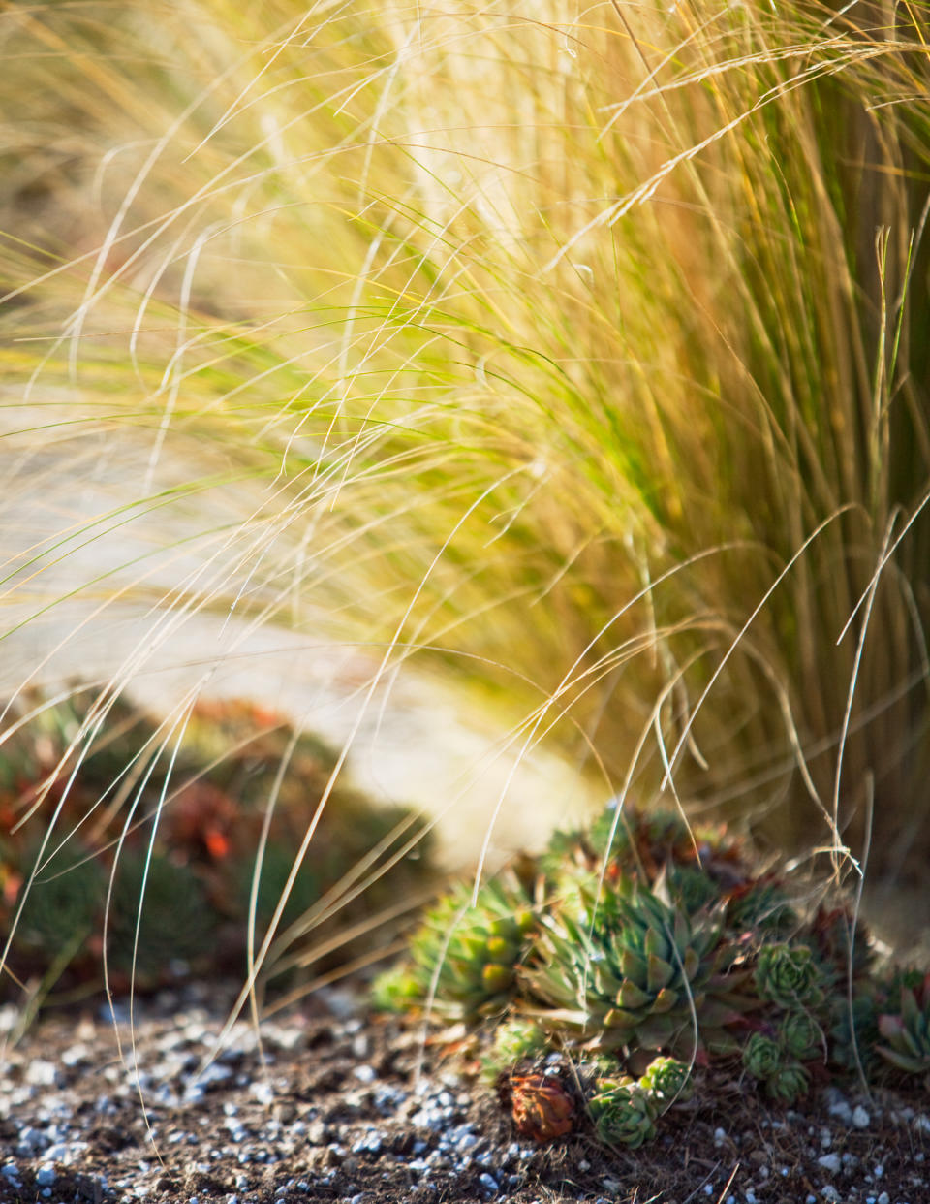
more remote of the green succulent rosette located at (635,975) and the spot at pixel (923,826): The spot at pixel (923,826)
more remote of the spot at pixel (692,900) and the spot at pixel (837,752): The spot at pixel (837,752)
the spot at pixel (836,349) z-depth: 65.7cm
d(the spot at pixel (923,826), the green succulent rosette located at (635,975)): 20.5cm
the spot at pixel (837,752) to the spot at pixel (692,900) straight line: 14.4cm
